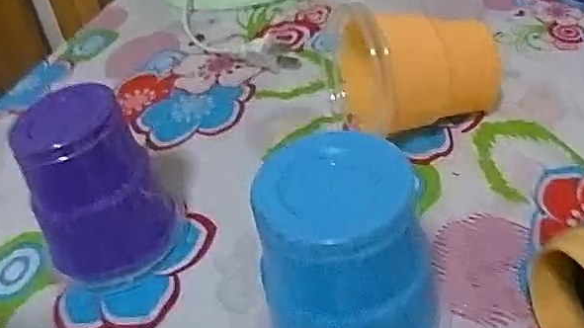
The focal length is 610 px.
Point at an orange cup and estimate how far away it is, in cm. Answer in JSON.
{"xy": [406, 71], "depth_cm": 28.7}
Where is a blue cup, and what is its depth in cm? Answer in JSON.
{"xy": [346, 254], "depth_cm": 18.1}
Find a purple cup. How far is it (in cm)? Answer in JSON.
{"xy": [105, 213], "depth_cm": 25.9}
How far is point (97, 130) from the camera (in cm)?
24.2
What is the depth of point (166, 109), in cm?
38.8
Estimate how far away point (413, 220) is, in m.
0.19
